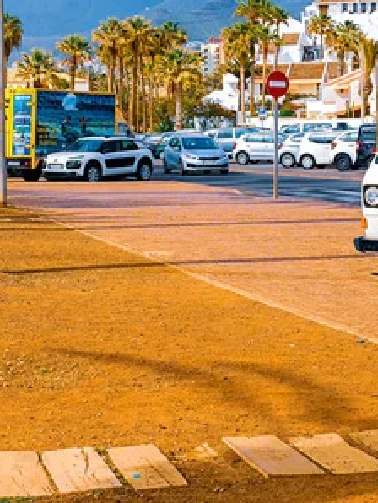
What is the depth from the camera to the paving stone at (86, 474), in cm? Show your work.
Opposite edges: (41, 454), (120, 486)
Actual span across the line of sight ≈ 41.0 cm
Span in the image = sqrt((120 - 41)^2 + (486 - 454)^2) = 85 px
Focal length ≈ 1180 px
Depth = focal length * actual span / span in the image = 1180 * 41.0 / 85 = 569.2 cm
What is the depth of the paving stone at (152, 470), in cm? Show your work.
Opposite edges: (106, 450), (186, 486)
Actual span across the line of sight ≈ 41.7 cm
Span in the image = sqrt((186 - 106)^2 + (486 - 450)^2) = 88 px
Depth = focal length * actual span / span in the image = 1180 * 41.7 / 88 = 559.2 cm
